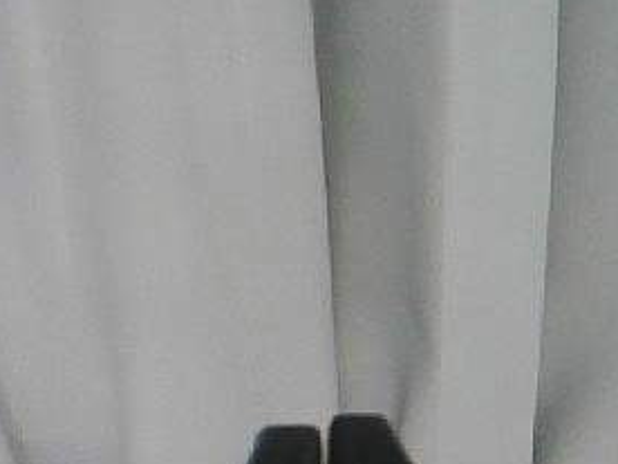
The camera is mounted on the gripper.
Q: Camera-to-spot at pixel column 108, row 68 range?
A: ~49.4 centimeters
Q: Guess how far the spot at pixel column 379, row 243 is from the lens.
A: ~55.8 centimeters
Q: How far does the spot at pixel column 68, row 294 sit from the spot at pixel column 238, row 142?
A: ~13.6 centimeters
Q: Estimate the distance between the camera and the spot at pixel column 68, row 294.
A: ~57.2 centimeters
